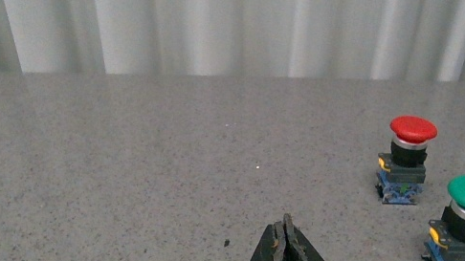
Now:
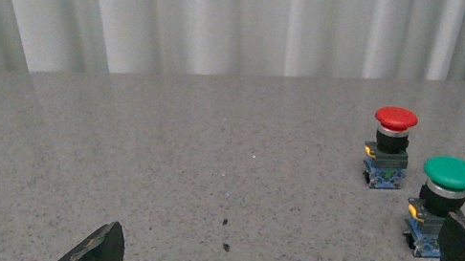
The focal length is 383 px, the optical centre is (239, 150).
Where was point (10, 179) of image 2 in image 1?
out of view
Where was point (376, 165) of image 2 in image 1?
[390, 179]
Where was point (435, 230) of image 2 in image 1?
[460, 258]
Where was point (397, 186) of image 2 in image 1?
[413, 202]
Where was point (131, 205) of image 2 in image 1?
[125, 223]
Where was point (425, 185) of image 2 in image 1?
[448, 208]
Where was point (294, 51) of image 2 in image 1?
[299, 51]
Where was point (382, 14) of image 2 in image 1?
[392, 12]
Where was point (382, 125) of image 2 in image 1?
[397, 137]
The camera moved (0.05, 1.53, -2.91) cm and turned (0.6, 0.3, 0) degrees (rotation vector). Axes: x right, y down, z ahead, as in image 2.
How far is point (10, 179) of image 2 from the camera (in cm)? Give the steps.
Same point in image 1: out of view, so can't triangulate
Depth by eye ≈ 39.6 cm
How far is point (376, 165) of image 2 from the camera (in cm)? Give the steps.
Same point in image 1: (390, 179)
Lens distortion: small
Corrected for the turn = (390, 179) rotated by (-0.6, -0.3, 0) degrees = (388, 183)
Disparity in y = 183 − 165 = 18 px
Pixels from centre = 183 − 150 = 33 px
Depth = (focal length × move down − pixels from centre × move ahead) / disparity = (383 × 1.53 − 33 × (-2.91)) / 18 = (585.99 − (-96.03)) / 18 = 682.02 / 18 = 37.9 cm
